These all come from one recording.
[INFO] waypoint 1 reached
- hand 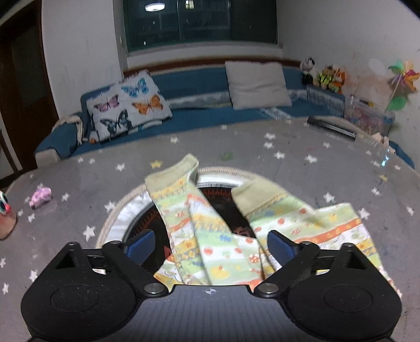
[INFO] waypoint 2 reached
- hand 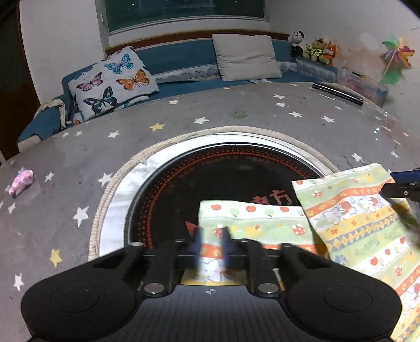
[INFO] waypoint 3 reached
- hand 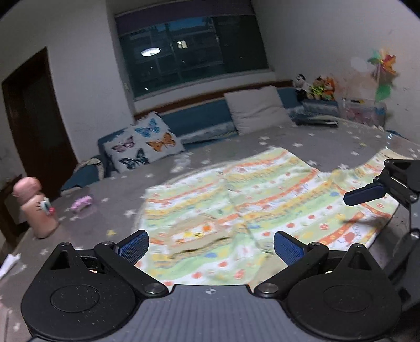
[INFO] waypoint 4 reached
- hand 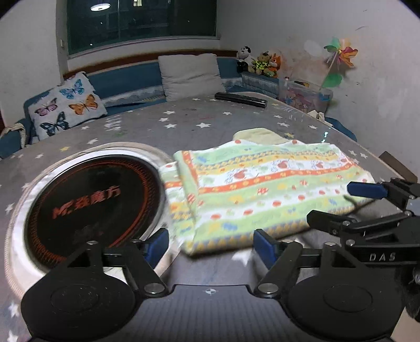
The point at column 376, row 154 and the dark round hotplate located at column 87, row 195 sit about 1.75 m from each other.
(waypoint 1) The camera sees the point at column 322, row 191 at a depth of 0.30 m.
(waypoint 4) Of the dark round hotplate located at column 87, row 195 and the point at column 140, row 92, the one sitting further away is the point at column 140, row 92.
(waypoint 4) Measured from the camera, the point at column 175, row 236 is 0.20 m away.
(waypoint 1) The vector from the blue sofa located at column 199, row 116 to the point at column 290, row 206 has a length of 1.44 m.
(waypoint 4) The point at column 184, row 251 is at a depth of 0.18 m.
